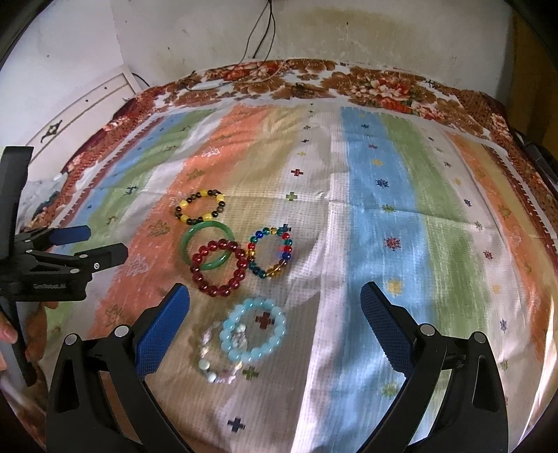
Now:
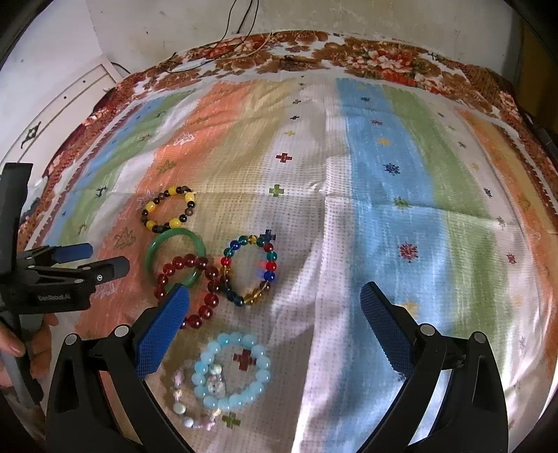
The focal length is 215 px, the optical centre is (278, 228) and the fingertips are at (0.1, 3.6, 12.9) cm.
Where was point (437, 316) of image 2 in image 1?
[418, 293]
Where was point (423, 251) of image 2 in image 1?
[405, 243]
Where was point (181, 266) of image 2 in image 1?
[215, 248]
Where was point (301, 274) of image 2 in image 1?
[310, 255]
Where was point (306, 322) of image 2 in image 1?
[314, 290]
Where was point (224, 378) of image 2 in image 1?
[246, 335]
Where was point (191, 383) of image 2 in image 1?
[218, 340]
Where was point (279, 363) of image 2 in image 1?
[293, 321]
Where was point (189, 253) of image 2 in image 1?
[222, 238]
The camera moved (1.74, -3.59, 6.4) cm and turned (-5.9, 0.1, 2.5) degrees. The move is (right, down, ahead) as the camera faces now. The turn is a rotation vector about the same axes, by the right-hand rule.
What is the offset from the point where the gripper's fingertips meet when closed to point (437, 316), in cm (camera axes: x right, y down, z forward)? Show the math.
In image 1: (418, 293)
Lens distortion: too large to triangulate
Depth ≈ 14.7 cm
Right of the camera ≈ 14.9 cm
Down from the camera ≈ 8.3 cm
Offset = (right, down, depth) - fingertips = (14.9, 8.3, 14.7) - (0.1, 3.6, 12.9) = (14.8, 4.7, 1.8) cm
Between the fingers? no
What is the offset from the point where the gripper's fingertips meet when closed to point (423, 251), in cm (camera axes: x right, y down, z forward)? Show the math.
In image 1: (405, 243)
Lens distortion: large, but it has little effect on this depth
Corrected for the turn = (405, 243) rotated by (5.9, -0.1, -2.5) degrees = (404, 215)
Shift in y = 215 - 251 = -36 px
Pixels from centre = 215 - 228 = -13 px
Depth = (focal length * move down - pixels from centre * move ahead) / shift = (215 * (-3.59) - (-13) * 6.4) / (-36) = (-771.85 - (-83.2)) / (-36) = -688.65 / (-36) = 19.1 cm
Right of the camera ≈ 15.5 cm
Down from the camera ≈ 2.4 cm
Offset = (right, down, depth) - fingertips = (15.5, 2.4, 19.1) - (0.1, 3.6, 12.9) = (15.4, -1.2, 6.2) cm
Between the fingers? no
